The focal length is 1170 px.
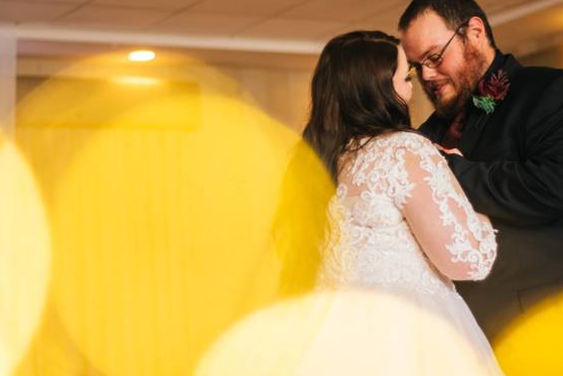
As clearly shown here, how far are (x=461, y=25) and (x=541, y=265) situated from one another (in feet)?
2.30

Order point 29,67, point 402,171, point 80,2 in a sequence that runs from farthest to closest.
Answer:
point 29,67 → point 80,2 → point 402,171

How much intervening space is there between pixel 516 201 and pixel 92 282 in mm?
5736

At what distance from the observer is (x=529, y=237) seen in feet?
9.70

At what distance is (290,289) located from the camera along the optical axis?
9.46ft

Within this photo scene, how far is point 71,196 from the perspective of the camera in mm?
8142

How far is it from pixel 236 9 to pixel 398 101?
4.43 metres

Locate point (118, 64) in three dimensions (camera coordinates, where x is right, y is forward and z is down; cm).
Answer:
(-111, 815, -85)

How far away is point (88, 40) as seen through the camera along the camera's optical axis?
7.38 m

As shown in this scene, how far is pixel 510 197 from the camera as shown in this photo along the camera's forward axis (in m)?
2.79

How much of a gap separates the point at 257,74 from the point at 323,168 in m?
6.01

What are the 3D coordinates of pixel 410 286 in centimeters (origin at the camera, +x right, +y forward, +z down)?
(30, 272, 23)

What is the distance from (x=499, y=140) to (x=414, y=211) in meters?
0.49

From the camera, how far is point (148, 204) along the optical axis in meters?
8.43

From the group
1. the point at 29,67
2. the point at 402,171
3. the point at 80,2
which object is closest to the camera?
the point at 402,171

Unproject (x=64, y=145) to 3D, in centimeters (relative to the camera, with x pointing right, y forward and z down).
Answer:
(-148, 816, -29)

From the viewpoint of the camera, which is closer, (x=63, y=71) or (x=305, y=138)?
(x=305, y=138)

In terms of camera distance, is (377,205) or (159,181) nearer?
(377,205)

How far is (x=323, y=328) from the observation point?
2.70 metres

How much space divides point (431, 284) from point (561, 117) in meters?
0.56

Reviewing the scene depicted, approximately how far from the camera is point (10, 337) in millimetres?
6734

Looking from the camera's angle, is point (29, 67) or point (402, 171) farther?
point (29, 67)

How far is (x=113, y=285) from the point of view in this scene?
8.25 meters
